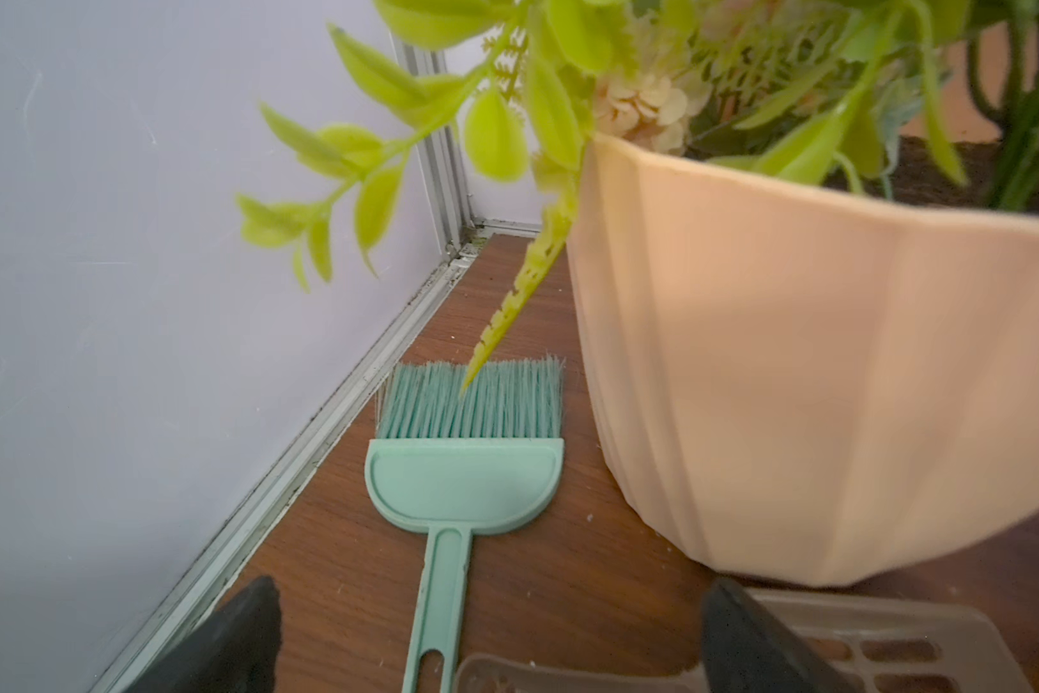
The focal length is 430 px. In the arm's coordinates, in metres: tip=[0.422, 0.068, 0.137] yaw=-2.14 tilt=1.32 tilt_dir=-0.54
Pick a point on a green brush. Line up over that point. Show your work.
Green brush: pixel (464, 477)
Where the gripper would land: below the image
Gap right in the image ≈ -0.026 m
Gap up in the image ≈ 0.097 m
Image right, in the arm's axes = (cos(yaw), sin(yaw)) = (cos(-2.14), sin(-2.14)) = (-0.539, -0.842)
Image up, in the arm's axes = (-sin(yaw), cos(yaw)) = (0.842, -0.539)
Move = gap right * image right + gap up * image up = -0.026 * (-0.539, -0.842) + 0.097 * (0.842, -0.539) = (0.096, -0.030) m
Goal = tip + move = (0.422, 0.068) + (0.096, -0.030) = (0.518, 0.038) m
Length of the move = sqrt(0.096^2 + (-0.030)^2) = 0.101 m
Lined up before the move (within 0.02 m)? 0.101 >= 0.02, so no
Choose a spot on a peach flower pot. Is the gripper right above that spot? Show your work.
Peach flower pot: pixel (800, 358)
Where the gripper would land: below the image
Gap right in the image ≈ 0.077 m
Gap up in the image ≈ 0.033 m
Image right, in the arm's axes = (cos(yaw), sin(yaw)) = (cos(-2.14), sin(-2.14)) = (-0.539, -0.842)
Image up, in the arm's axes = (-sin(yaw), cos(yaw)) = (0.842, -0.539)
Move = gap right * image right + gap up * image up = 0.077 * (-0.539, -0.842) + 0.033 * (0.842, -0.539) = (-0.014, -0.083) m
Goal = tip + move = (0.422, 0.068) + (-0.014, -0.083) = (0.408, -0.015) m
Length of the move = sqrt((-0.014)^2 + (-0.083)^2) = 0.084 m
Lined up (within 0.02 m)? 0.084 >= 0.02, so no
